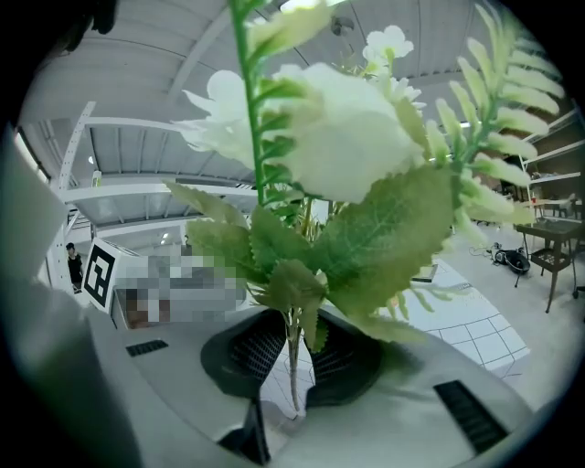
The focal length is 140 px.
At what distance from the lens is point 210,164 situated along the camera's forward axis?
1.093m

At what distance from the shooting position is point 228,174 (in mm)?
1375

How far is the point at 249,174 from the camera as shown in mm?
1539

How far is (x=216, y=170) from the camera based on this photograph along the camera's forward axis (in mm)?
1226
